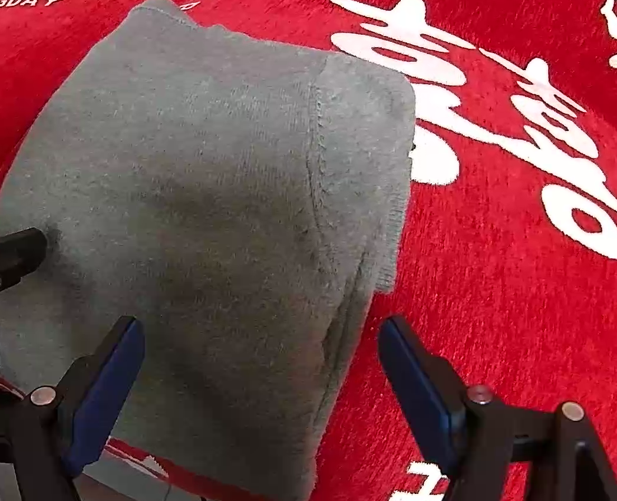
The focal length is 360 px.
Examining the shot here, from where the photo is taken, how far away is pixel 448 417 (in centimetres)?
7.4

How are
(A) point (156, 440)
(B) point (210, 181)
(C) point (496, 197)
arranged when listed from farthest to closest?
(C) point (496, 197)
(B) point (210, 181)
(A) point (156, 440)

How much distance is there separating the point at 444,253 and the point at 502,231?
0.056 meters

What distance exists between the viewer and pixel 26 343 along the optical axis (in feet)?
0.419

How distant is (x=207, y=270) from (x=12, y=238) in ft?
0.260

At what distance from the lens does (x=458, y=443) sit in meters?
0.069

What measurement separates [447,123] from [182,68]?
206mm

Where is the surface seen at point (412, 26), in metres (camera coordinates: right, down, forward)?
(0.133, -0.260, 0.362)

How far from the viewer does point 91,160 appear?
151mm

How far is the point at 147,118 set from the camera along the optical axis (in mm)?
165

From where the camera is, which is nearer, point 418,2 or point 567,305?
point 567,305

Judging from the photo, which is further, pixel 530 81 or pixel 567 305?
pixel 530 81

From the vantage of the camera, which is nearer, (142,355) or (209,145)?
(142,355)

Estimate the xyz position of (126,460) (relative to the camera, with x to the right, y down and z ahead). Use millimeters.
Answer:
(-107, 134, 180)

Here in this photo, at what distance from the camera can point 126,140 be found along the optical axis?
0.158 meters

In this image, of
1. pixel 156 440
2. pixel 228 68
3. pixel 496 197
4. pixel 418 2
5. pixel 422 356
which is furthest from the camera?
pixel 418 2

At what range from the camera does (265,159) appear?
0.161 metres

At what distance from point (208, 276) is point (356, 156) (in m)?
0.087

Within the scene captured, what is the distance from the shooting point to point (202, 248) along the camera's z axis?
142 mm

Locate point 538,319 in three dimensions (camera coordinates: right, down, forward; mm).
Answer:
(154, 47, 204)

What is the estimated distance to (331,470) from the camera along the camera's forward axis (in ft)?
0.555

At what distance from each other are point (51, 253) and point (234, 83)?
133mm

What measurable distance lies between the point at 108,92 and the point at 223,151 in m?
0.085
